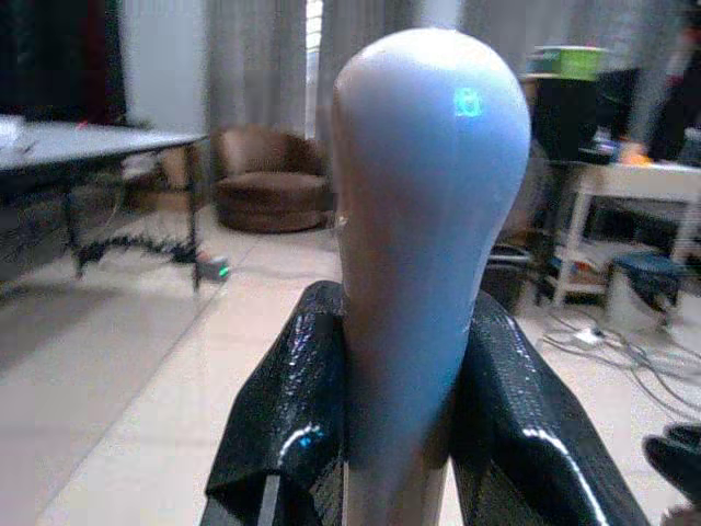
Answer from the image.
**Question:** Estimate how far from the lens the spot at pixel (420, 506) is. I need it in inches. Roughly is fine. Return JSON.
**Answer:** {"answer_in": 3}

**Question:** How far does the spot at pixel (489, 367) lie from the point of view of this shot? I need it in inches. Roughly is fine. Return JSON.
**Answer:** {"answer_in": 3}

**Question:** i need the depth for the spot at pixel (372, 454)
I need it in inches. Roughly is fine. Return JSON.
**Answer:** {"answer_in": 3}

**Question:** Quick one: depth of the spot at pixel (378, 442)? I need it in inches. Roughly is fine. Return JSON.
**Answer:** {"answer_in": 3}

